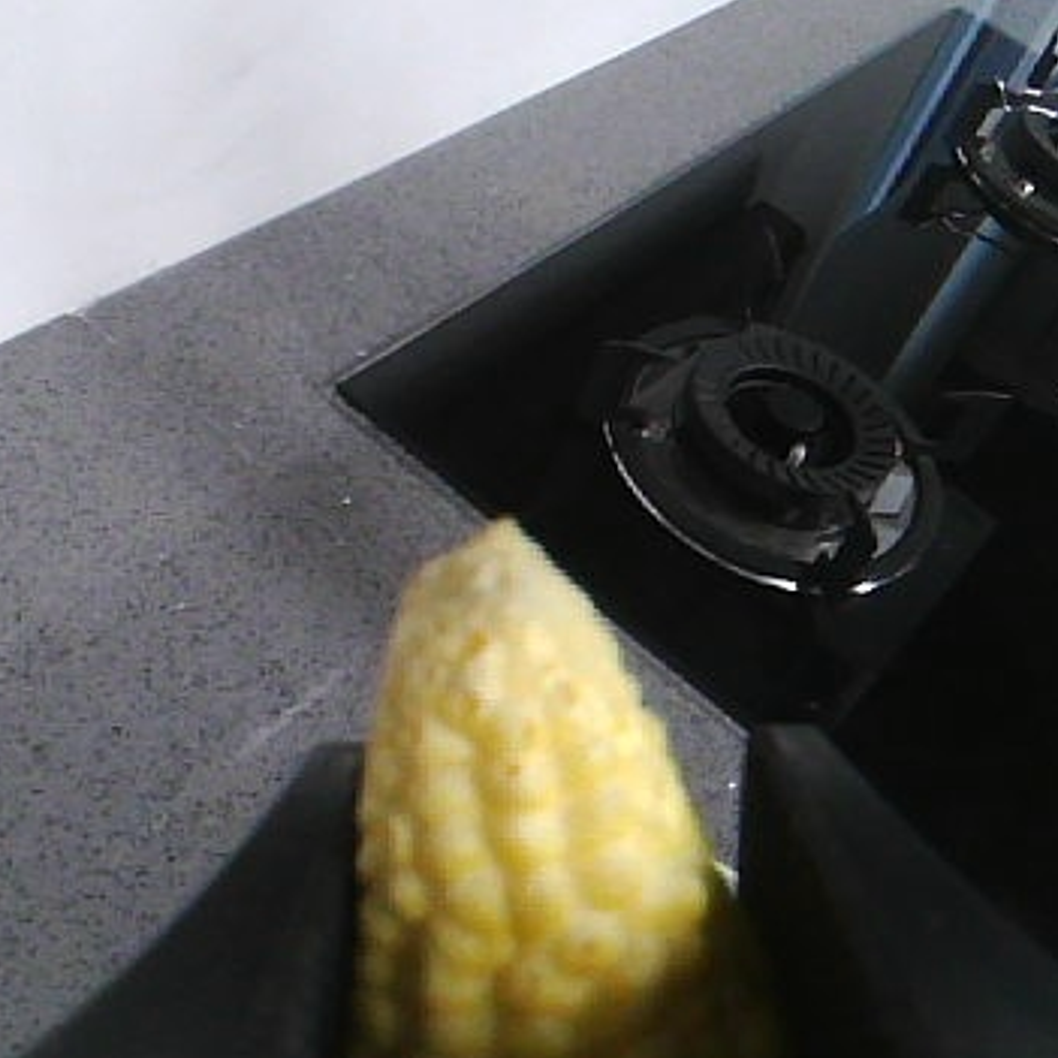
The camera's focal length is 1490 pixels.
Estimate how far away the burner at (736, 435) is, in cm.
73.3
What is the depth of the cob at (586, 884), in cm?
9.8
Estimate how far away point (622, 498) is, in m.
0.693
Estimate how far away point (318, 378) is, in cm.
69.4
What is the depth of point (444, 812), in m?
0.097
